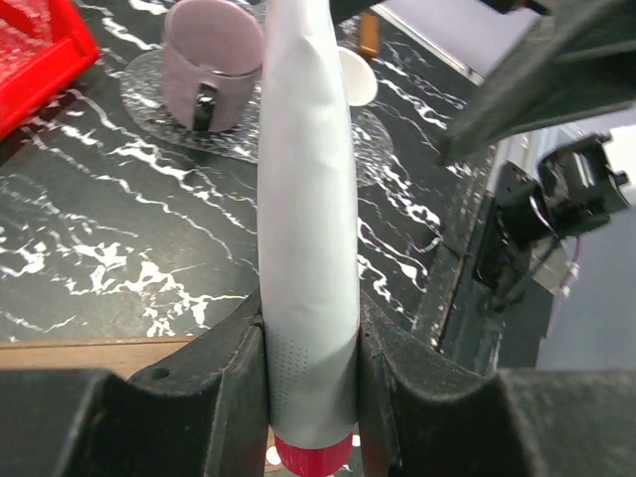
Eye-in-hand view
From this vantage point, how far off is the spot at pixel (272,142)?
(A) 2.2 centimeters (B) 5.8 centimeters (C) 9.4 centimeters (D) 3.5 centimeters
C
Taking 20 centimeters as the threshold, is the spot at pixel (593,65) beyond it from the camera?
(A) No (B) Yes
A
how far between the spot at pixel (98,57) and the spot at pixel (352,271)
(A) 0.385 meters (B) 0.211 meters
A
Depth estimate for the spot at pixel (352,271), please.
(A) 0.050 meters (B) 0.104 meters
B
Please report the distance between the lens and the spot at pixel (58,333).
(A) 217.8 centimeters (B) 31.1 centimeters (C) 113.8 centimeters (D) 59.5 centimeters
B
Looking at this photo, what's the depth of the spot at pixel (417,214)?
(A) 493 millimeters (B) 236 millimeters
A
